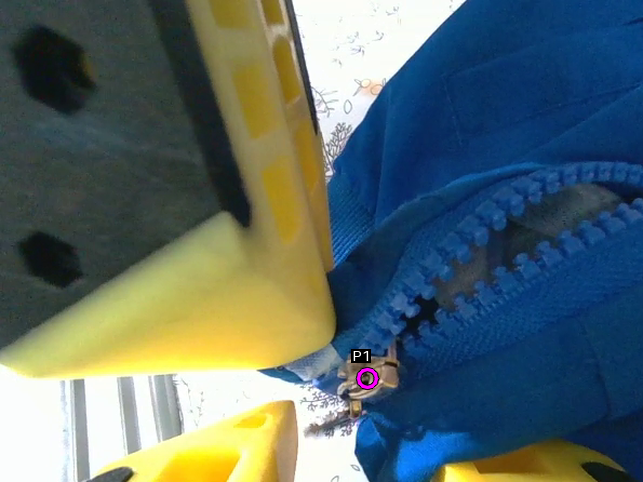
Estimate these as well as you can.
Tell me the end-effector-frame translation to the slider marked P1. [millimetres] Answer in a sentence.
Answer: The fingertips need to go 2 millimeters to the right, 26 millimeters up and 17 millimeters back.
